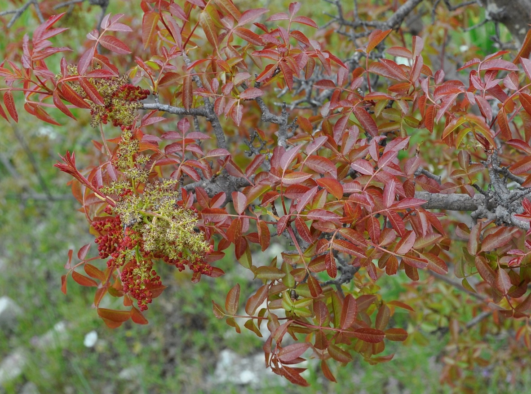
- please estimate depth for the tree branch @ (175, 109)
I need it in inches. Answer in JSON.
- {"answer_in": 20}
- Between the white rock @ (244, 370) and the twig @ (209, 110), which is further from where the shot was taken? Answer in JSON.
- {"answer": "white rock"}
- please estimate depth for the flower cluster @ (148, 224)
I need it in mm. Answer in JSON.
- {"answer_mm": 449}
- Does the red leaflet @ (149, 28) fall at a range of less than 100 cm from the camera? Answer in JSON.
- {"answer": true}
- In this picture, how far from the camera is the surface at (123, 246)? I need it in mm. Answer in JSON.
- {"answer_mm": 448}
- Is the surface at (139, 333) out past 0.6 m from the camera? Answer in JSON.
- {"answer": true}
